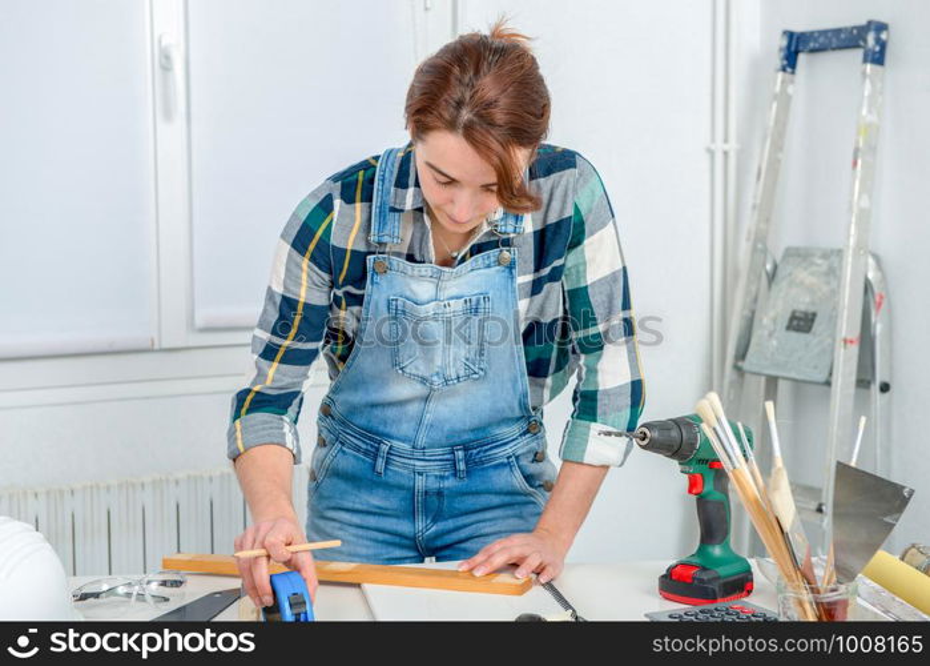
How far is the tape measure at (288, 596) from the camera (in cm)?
130.6
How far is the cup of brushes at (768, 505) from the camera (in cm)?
130.6
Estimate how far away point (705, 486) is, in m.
1.496
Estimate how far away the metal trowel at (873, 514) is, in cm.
129.6
